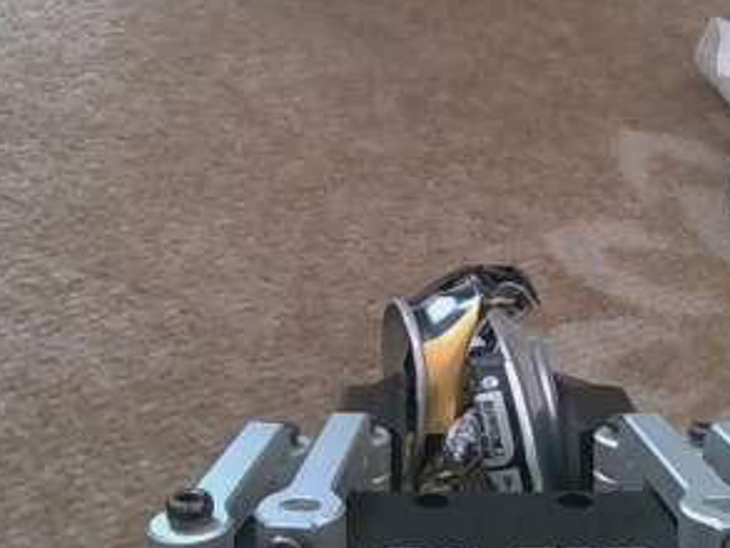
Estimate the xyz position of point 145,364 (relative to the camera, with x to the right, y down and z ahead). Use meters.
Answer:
(-0.057, 0.023, 0.262)

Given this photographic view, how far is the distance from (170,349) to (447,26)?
18.3 centimetres

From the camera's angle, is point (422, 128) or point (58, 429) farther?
point (422, 128)

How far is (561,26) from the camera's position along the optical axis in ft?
1.254

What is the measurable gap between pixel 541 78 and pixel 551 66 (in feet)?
0.035

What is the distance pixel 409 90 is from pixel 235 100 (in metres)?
0.062

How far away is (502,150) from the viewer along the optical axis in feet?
1.076

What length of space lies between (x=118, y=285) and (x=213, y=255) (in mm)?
28

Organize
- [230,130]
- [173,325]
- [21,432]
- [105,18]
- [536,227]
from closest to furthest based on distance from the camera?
1. [21,432]
2. [173,325]
3. [536,227]
4. [230,130]
5. [105,18]

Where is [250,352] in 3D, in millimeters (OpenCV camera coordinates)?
(-30, 20, 266)

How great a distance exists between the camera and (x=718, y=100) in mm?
353

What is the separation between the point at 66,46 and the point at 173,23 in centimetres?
4.0

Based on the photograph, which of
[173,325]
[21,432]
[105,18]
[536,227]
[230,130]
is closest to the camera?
[21,432]

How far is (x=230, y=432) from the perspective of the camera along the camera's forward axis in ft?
0.819

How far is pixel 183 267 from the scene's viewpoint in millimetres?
285

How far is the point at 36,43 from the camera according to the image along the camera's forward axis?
35.8cm

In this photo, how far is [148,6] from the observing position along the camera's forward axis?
0.377m

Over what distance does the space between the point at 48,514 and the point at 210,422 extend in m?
0.042

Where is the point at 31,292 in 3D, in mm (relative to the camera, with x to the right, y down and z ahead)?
(-92, 5, 277)

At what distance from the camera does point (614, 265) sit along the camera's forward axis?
292mm

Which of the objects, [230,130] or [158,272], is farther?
[230,130]

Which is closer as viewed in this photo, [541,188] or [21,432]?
[21,432]

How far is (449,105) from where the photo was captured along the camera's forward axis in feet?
1.127
